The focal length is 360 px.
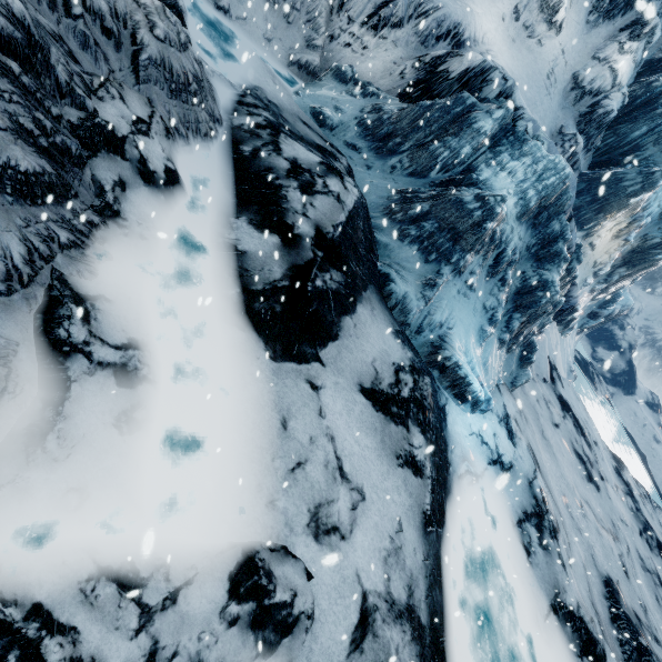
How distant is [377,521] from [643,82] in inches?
1214

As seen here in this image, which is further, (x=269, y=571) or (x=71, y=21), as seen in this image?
(x=71, y=21)

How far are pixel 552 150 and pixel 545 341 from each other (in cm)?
1107

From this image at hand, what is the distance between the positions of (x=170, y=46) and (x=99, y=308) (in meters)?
5.24

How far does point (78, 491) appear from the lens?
3.38 metres

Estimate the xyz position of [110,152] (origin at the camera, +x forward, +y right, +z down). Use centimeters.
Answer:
(486, -303, -245)

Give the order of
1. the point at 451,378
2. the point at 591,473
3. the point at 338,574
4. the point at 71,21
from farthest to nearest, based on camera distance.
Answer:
the point at 591,473 → the point at 451,378 → the point at 71,21 → the point at 338,574

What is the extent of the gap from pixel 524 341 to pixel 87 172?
14335 mm

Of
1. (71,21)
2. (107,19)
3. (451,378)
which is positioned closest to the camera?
(71,21)

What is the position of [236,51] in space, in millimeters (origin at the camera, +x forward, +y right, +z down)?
(9978, -2670, -7837)

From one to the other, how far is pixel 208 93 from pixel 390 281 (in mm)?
5723

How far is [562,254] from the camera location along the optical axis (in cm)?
1288

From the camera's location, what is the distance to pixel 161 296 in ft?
16.5

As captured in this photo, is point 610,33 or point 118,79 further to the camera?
point 610,33

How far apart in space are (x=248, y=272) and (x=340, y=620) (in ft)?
16.7

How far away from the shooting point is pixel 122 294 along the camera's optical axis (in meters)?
4.51

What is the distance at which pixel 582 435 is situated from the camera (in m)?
18.3

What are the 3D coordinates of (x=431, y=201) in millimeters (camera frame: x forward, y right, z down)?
(10621, 2987, -3847)

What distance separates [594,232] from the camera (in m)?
22.4

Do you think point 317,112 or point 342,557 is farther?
point 317,112

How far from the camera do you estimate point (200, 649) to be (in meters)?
3.36

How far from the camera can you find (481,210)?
10.2 metres

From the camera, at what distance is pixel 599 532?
14084mm
